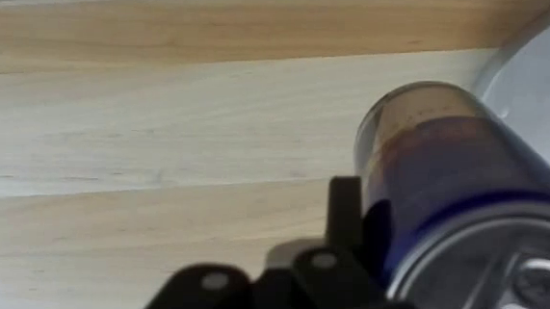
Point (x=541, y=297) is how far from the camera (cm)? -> From the viewpoint of this photo, point (x=541, y=297) is 13 centimetres away.
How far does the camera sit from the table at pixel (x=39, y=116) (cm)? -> Relative to the camera, the table at pixel (x=39, y=116) sits at a depth of 38 centimetres.
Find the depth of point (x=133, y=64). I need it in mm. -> Point (x=133, y=64) sits 365 millimetres from the camera.
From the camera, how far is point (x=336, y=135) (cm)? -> The range from the camera to point (x=336, y=135) is 37 centimetres.
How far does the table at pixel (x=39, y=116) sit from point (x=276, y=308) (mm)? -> The estimated distance from the table at pixel (x=39, y=116) to point (x=276, y=308) is 288 millimetres.
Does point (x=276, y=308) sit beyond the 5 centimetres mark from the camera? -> yes
